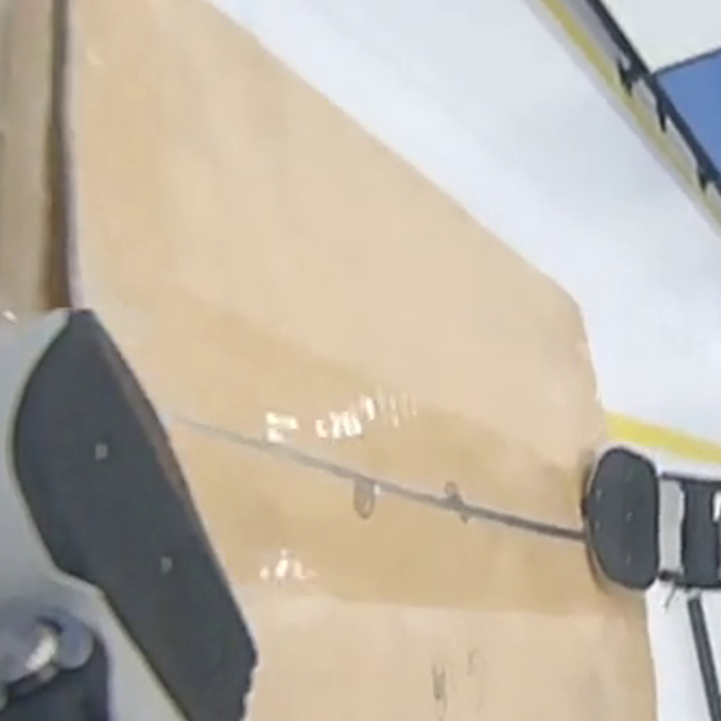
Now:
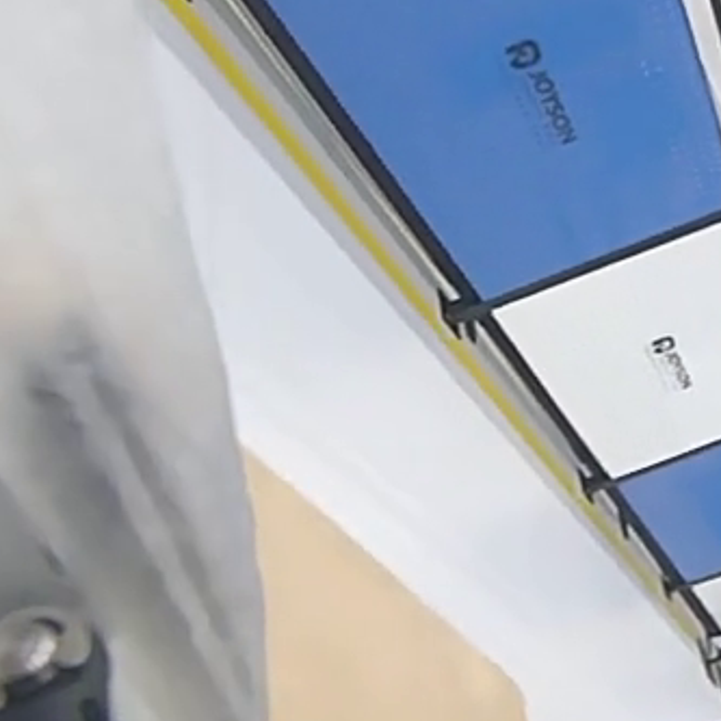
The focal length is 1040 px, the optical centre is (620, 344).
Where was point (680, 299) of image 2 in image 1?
out of view
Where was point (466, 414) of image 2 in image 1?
[502, 1]
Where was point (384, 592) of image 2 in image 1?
[455, 225]
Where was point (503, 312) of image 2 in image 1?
out of view
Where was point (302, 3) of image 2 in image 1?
out of view
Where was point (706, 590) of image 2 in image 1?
out of view
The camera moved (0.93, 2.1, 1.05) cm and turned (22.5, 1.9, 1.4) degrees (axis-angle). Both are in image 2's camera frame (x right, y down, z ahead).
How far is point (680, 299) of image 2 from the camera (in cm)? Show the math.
Same point in image 1: out of view, so can't triangulate
Estimated depth ≈ 345.4 cm
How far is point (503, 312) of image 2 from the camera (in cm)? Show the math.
Same point in image 1: out of view, so can't triangulate
Estimated depth ≈ 331.3 cm
